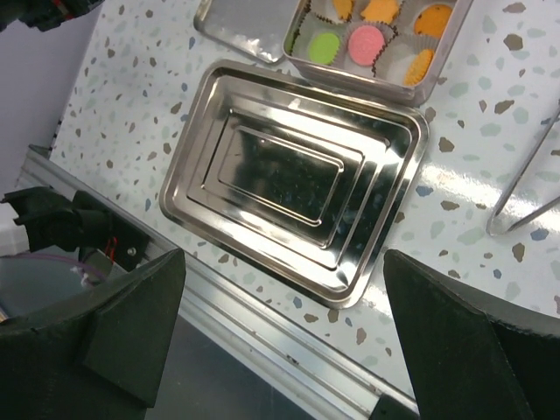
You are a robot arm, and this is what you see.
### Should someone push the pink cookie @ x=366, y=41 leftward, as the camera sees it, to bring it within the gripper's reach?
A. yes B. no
A. yes

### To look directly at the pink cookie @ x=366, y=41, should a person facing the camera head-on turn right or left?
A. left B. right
A. left

